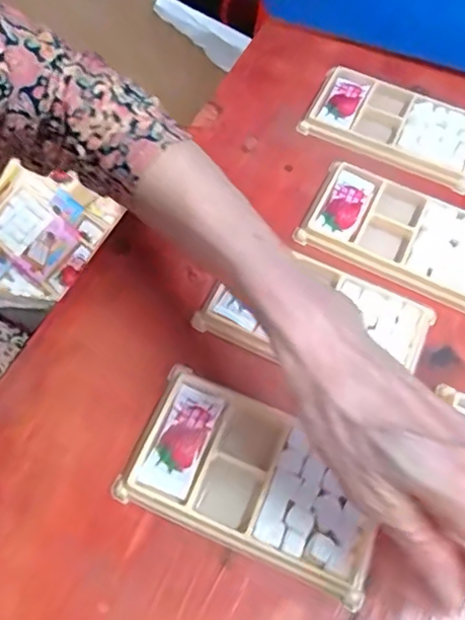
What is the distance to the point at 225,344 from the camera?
0.372 metres

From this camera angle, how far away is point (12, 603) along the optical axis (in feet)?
0.988

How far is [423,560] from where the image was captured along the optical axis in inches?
9.51

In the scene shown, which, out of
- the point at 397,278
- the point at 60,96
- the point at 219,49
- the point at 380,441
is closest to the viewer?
the point at 380,441

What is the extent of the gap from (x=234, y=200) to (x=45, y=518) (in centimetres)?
19.4

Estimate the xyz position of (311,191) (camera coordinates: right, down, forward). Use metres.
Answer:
(0.059, -0.089, 0.430)

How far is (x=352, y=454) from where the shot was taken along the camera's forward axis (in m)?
0.236

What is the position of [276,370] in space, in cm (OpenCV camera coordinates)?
(2.7, 3.6, 36.4)

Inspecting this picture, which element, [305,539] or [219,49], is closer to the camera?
[305,539]

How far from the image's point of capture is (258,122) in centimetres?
45.9

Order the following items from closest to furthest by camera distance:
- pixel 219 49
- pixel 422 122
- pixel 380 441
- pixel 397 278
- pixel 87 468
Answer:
1. pixel 380 441
2. pixel 87 468
3. pixel 397 278
4. pixel 422 122
5. pixel 219 49

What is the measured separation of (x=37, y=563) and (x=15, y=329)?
0.213 meters

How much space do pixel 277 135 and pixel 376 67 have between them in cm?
12.3

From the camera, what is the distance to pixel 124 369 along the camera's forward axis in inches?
14.18

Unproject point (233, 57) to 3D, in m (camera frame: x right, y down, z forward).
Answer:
(0.001, -0.269, 0.598)

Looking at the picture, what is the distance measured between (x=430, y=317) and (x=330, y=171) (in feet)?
0.436

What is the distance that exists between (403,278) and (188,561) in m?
0.219

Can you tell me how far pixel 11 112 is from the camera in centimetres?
28.6

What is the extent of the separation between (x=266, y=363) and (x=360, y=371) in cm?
12.8

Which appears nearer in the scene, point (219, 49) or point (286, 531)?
point (286, 531)

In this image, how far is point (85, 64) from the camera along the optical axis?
30.4cm

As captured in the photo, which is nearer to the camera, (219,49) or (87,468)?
(87,468)

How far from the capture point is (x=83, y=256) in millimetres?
648
